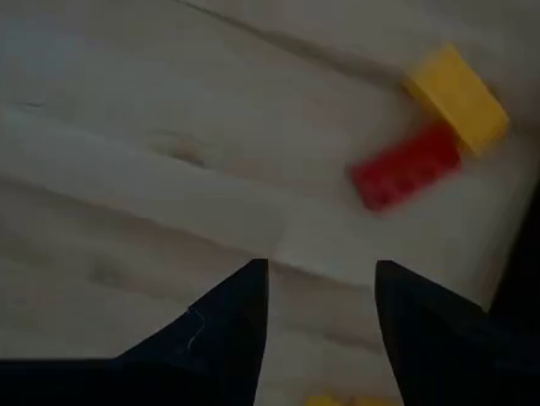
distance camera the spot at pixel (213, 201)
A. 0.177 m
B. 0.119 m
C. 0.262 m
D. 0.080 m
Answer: C
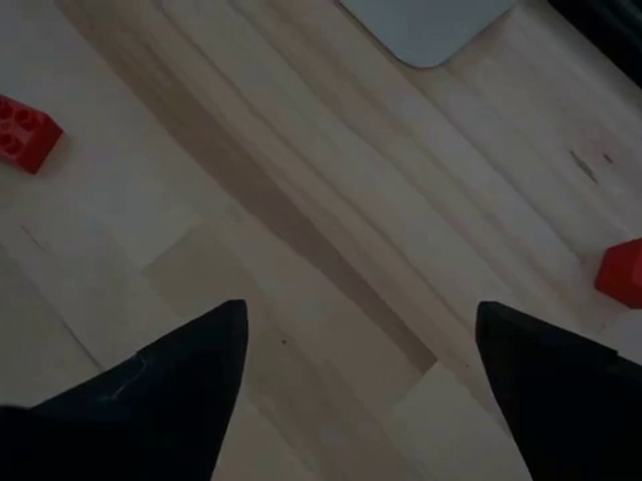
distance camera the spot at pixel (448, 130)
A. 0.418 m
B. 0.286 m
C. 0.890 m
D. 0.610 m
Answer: B
